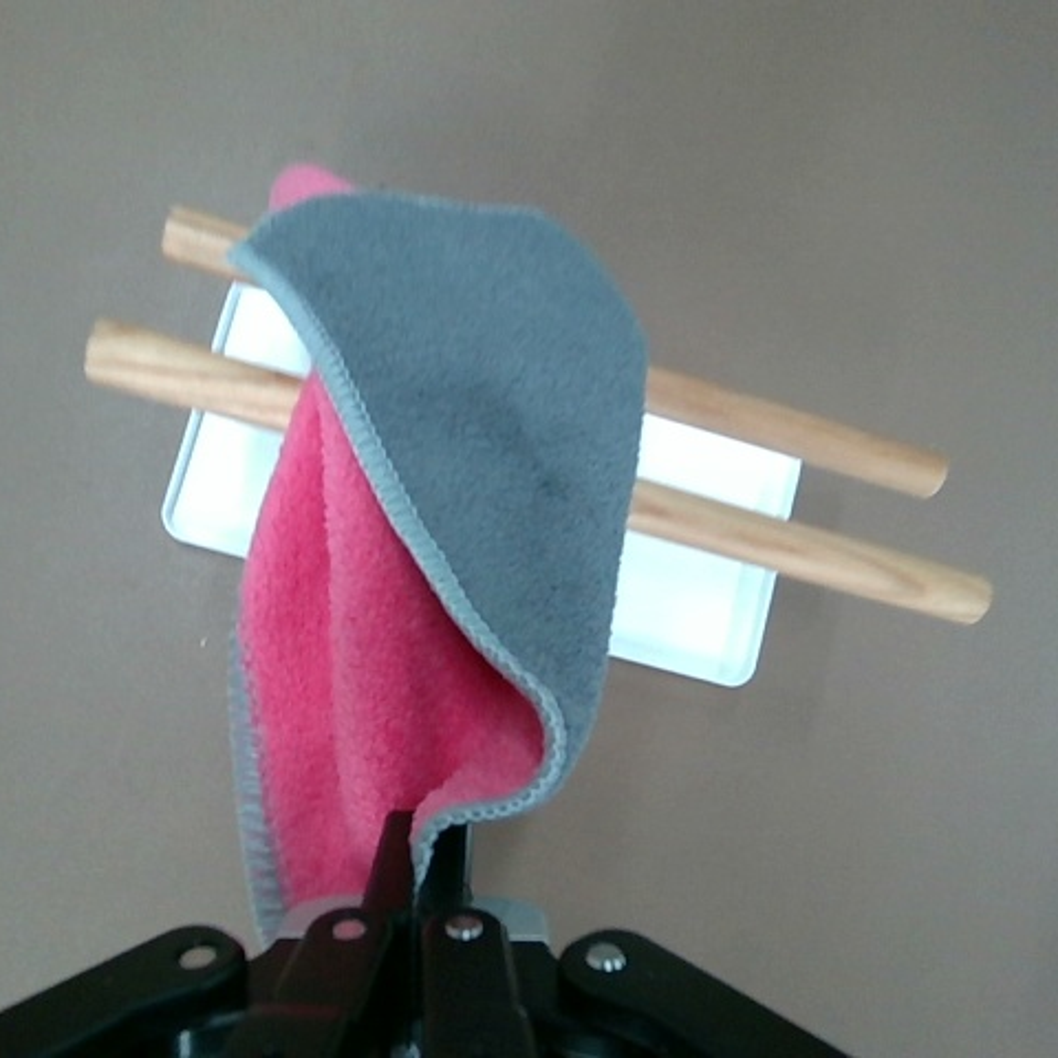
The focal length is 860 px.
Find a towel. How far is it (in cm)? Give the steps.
Pixel: (426, 594)
Endpoints: (437, 832), (440, 200)
Span in pixels = √((440 - 437)² + (832 - 200)²) = 632 px
Physical span ≈ 11.6 cm
Depth = focal length × physical span / span in pixels = 860 × 11.6 / 632 = 15.8 cm
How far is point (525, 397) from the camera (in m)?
0.157
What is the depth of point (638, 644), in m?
0.349
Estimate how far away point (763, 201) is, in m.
0.373
